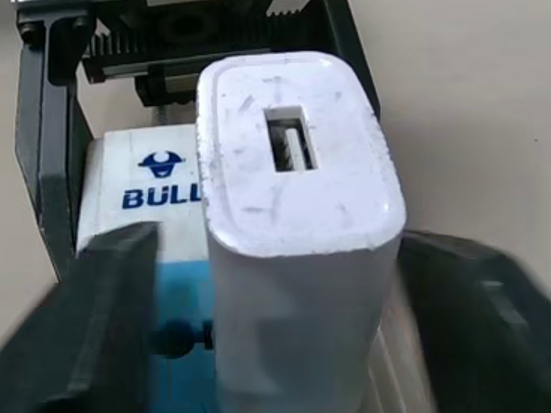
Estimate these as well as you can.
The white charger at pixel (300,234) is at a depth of 8 cm.
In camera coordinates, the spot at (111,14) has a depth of 16 cm.
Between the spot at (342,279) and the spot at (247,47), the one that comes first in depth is the spot at (342,279).
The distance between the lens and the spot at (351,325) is 9 cm.
